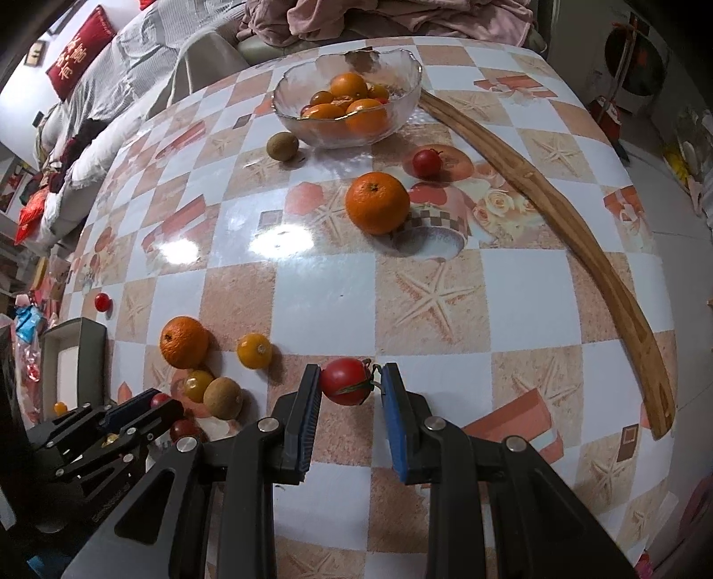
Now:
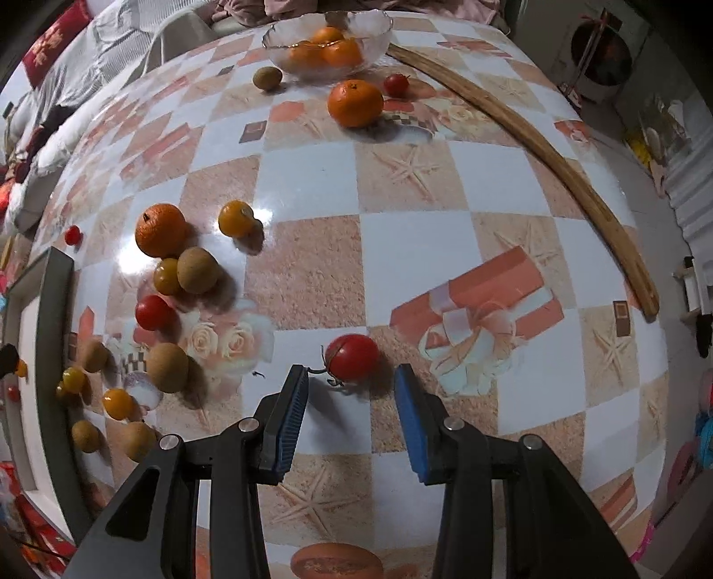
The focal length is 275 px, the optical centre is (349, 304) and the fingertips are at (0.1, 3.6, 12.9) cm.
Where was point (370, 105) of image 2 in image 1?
[393, 212]
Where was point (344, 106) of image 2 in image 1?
[364, 214]
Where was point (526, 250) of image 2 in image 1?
[541, 392]
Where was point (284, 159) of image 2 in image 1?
[301, 273]
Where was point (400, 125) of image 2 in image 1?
[429, 227]
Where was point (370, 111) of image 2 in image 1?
[393, 217]
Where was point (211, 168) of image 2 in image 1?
[229, 269]
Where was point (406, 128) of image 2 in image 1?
[435, 231]
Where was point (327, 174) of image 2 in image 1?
[345, 301]
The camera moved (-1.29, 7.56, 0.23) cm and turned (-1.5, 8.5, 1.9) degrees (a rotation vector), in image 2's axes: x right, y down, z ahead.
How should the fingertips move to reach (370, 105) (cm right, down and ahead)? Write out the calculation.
Match in image 1: (393, 212)
Lens distortion: too large to triangulate
Depth ≈ 14.5 cm
Right of the camera ≈ 1.3 cm
Down from the camera ≈ -13.0 cm
Offset = (right, down, depth) - fingertips = (1.3, -13.0, 14.5) - (0.1, 3.6, 12.9) = (1.2, -16.6, 1.6) cm
If I closed now, would that point be between the fingertips? no
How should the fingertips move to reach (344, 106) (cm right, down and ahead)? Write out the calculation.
Match in image 1: (364, 214)
Lens distortion: too large to triangulate
Depth ≈ 14.5 cm
Right of the camera ≈ -0.3 cm
Down from the camera ≈ -12.9 cm
Offset = (right, down, depth) - fingertips = (-0.3, -12.9, 14.5) - (0.1, 3.6, 12.9) = (-0.4, -16.5, 1.6) cm
If I closed now, would that point be between the fingertips? no
